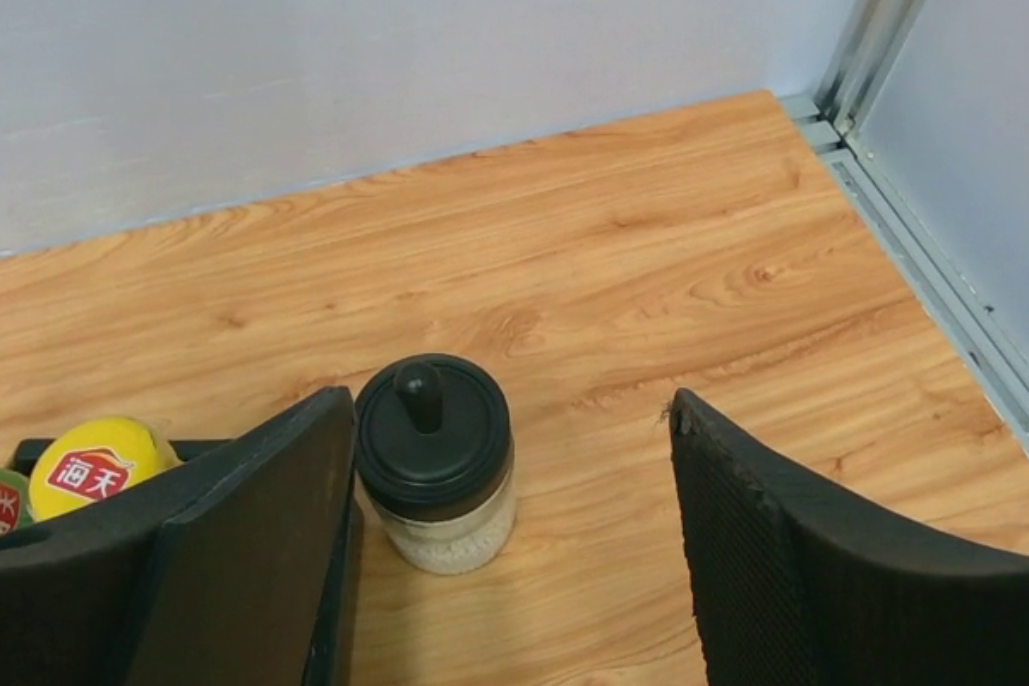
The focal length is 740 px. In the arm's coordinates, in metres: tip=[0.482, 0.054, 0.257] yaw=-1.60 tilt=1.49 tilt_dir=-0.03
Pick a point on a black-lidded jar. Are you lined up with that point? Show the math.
Black-lidded jar: at (436, 443)
Where the gripper would land if lowered vertically: (523, 649)
Error right in the picture ≈ -0.031 m
Error up in the picture ≈ 0.048 m
Picture right, in the arm's axes = (cos(yaw), sin(yaw)) = (cos(-1.60), sin(-1.60)) = (-0.029, -1.000)
Picture up, in the arm's axes = (-sin(yaw), cos(yaw)) = (1.000, -0.029)
Move = error right · picture right + error up · picture up = -0.031 · (-0.029, -1.000) + 0.048 · (1.000, -0.029) = (0.049, 0.030) m
Goal = tip + move = (0.482, 0.054) + (0.049, 0.030) = (0.531, 0.084) m
Distance to move = √(0.049² + 0.030²) = 0.057 m
Lined up (within 0.02 m)? 0.057 ≥ 0.02, so no
